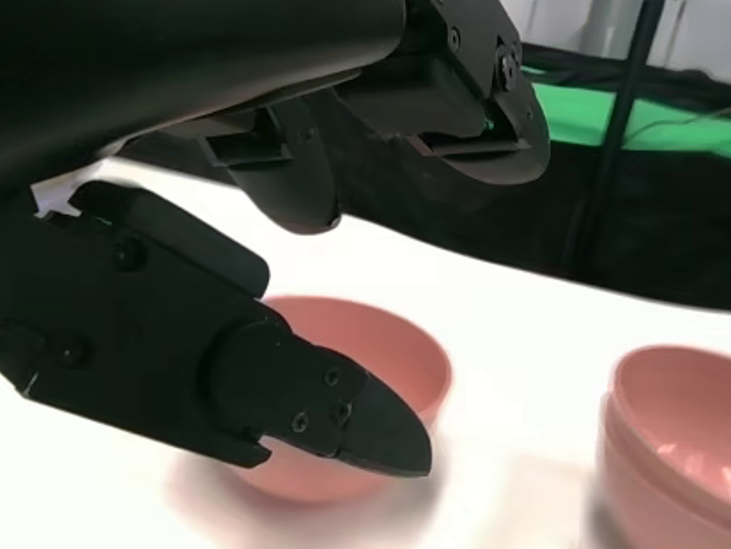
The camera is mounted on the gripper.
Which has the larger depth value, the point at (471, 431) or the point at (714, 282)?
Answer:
the point at (714, 282)
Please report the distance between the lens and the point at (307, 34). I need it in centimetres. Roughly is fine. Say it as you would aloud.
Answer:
eight centimetres
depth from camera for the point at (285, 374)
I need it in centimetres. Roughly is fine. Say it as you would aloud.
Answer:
eleven centimetres
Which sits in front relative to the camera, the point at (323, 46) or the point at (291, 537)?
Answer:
the point at (323, 46)
